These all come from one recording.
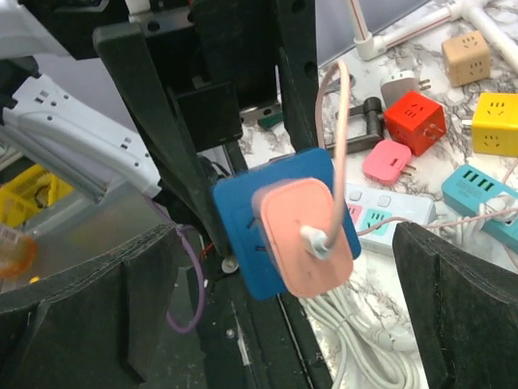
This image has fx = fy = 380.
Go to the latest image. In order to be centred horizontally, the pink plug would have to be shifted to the left.
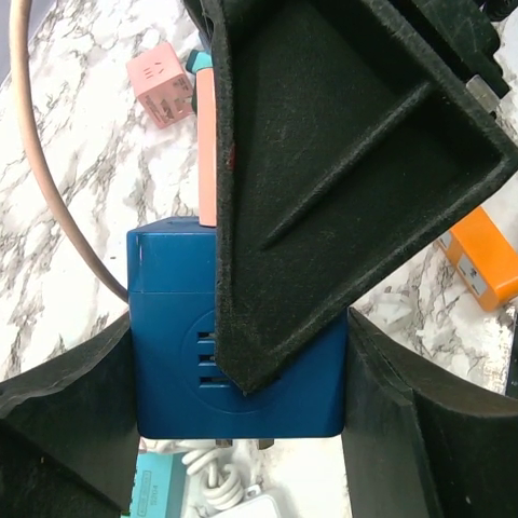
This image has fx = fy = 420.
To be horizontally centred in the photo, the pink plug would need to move right.
